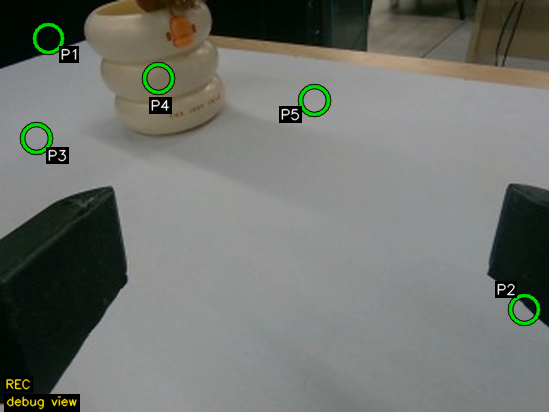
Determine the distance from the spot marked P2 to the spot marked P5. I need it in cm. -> 25.8 centimetres
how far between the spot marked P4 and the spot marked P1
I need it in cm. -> 115.6 centimetres
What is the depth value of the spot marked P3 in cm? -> 36.4 centimetres
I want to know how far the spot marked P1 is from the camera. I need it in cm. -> 117.9 centimetres
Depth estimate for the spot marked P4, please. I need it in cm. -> 30.0 centimetres
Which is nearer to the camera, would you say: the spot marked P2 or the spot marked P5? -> the spot marked P2
